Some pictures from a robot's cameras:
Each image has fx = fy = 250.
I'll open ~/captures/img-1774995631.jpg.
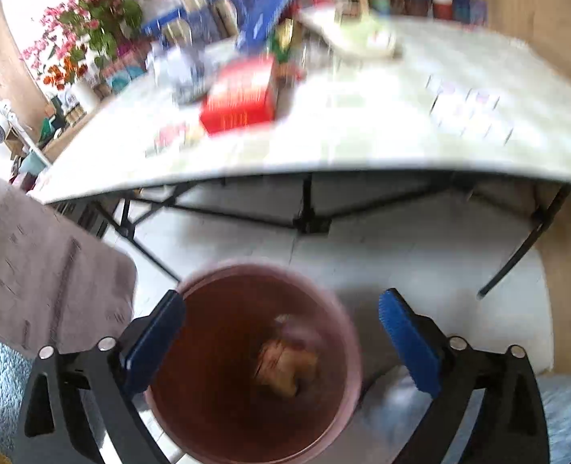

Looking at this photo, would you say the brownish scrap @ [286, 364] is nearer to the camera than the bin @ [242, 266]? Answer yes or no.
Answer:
no
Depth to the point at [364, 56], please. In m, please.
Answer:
0.206m
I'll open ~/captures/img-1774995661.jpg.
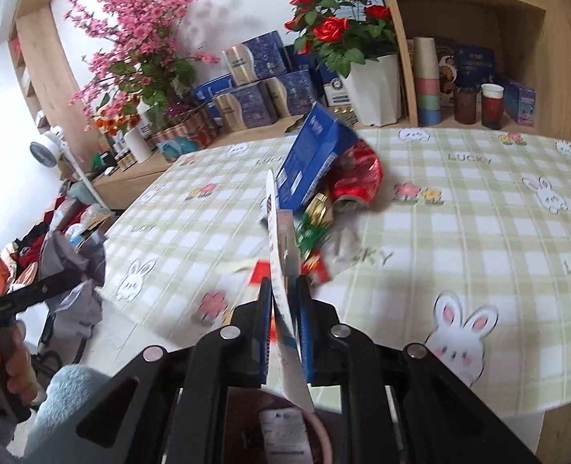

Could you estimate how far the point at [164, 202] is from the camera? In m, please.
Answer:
0.572m
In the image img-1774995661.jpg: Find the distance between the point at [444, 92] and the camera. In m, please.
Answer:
0.552m
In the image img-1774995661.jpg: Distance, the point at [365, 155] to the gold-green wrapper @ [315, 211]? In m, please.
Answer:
0.109m
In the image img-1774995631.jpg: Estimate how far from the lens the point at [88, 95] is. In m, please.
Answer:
0.820m
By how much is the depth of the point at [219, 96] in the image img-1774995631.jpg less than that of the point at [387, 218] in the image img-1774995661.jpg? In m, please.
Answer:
0.134m
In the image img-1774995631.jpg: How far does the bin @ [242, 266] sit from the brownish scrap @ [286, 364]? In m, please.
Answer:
0.197m
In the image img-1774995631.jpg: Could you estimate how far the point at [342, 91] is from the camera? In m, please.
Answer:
0.189m
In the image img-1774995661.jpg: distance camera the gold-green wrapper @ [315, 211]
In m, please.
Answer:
0.303m
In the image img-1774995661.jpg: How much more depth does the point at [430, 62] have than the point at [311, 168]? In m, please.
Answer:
0.103m
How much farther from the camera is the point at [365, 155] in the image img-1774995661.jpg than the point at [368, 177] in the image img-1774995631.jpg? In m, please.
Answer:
0.181m
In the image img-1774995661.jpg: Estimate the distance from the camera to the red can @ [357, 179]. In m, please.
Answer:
0.312m
